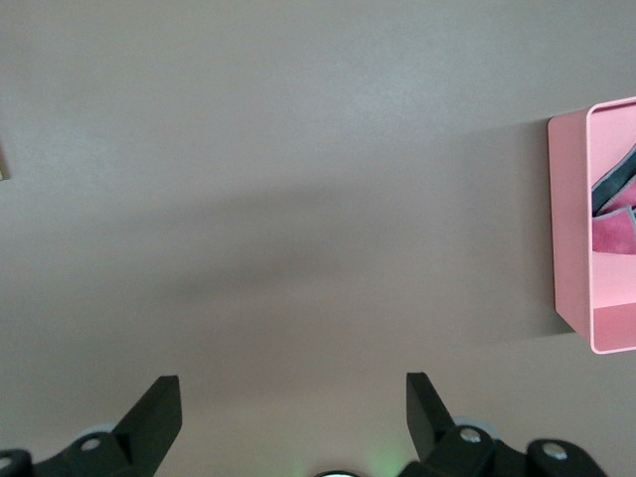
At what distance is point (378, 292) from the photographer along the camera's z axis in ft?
1.96

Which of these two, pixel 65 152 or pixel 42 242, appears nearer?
pixel 65 152

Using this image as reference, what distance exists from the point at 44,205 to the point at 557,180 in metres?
0.75

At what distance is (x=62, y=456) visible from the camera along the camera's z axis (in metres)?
0.10

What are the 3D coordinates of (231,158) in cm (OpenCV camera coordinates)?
(-12.9, -11.7, 55.3)

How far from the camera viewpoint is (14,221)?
1.928ft

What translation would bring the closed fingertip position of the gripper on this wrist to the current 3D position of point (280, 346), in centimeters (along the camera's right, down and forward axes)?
(-5.4, 11.3, 46.3)

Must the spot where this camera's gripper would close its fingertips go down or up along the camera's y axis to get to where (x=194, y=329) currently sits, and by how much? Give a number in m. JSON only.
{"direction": "down", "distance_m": 0.086}

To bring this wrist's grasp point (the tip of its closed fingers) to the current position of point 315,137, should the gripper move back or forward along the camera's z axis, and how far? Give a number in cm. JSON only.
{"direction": "forward", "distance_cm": 37.8}

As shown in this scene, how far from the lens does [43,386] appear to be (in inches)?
26.06

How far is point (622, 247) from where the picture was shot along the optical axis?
539 mm

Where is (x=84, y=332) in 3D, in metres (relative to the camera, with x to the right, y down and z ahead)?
(-0.391, 0.153, 0.633)

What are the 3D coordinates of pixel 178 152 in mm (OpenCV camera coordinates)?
(-205, -126, 553)

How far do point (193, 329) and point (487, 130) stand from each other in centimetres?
53.8

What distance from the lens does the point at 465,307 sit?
0.60 metres

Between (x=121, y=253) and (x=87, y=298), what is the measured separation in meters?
0.10

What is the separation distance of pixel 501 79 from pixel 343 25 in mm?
224

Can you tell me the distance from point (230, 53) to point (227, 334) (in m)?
0.42

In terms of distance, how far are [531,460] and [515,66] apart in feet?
1.79

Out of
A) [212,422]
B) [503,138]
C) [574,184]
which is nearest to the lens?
[574,184]

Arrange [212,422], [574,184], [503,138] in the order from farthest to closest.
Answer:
[212,422] > [503,138] > [574,184]

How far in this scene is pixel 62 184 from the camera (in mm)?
571

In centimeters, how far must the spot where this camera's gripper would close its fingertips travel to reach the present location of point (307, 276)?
43.1

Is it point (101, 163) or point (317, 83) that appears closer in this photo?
point (317, 83)

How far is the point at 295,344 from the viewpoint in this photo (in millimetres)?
625

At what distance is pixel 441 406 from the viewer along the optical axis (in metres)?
0.12

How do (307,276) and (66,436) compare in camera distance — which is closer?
(307,276)
